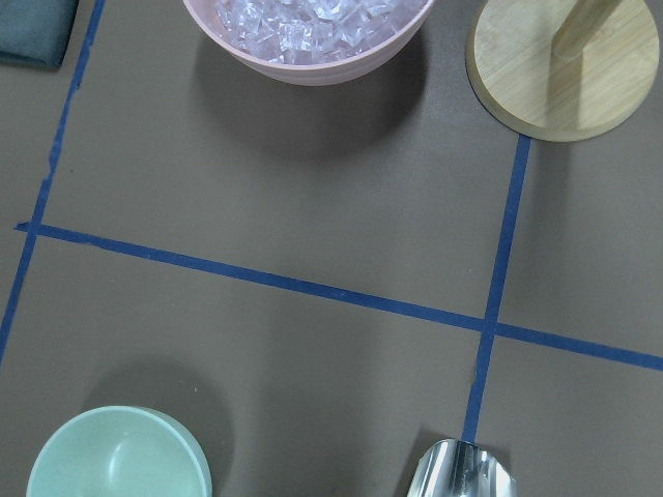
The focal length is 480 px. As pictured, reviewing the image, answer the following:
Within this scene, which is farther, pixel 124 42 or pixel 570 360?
pixel 124 42

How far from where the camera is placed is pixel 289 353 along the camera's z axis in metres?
0.390

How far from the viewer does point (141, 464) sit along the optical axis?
1.269ft

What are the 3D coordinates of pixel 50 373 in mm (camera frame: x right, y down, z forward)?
(-242, 108, 409)

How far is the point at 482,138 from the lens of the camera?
1.292 feet

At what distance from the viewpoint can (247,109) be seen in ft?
1.374

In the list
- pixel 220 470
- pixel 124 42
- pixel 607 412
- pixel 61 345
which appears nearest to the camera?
pixel 607 412

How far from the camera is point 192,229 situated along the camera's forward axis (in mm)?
411

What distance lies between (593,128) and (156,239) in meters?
0.369

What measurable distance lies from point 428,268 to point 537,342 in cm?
10.0

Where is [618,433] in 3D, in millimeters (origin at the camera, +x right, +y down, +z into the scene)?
(214, 139, 356)

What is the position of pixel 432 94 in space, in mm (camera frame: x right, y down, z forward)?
(84, -128, 403)

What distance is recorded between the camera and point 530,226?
0.381m

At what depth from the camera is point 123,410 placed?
13.45 inches

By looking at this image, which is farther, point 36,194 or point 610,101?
point 36,194

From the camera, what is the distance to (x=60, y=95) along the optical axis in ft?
1.444

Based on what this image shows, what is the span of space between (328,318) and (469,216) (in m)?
0.141

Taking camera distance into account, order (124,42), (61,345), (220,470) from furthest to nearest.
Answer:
(124,42)
(61,345)
(220,470)

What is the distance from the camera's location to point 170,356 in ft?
1.312

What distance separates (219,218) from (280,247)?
5.9 cm

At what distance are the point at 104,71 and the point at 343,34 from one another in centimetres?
22.7

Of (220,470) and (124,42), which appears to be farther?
(124,42)

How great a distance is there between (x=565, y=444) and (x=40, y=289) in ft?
1.472
